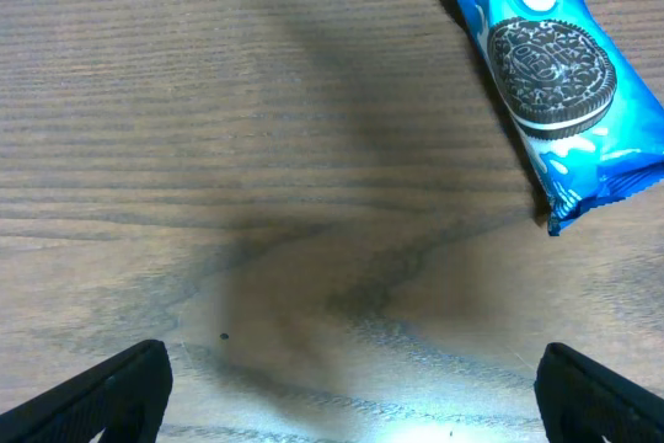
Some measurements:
<question>To get the tool pointing straight at the Oreo packet @ (608, 143), which way do I go and by how much?
A: right 8.4 centimetres, up 3.9 centimetres
B: left 8.4 centimetres, down 3.9 centimetres
C: left 8.4 centimetres, up 3.9 centimetres
D: right 8.4 centimetres, down 3.9 centimetres</question>
<answer>A</answer>
<question>Please tell me the depth of the Oreo packet @ (608, 143) as seen from the camera.
A: 12.8 centimetres
B: 27.7 centimetres</question>
<answer>A</answer>
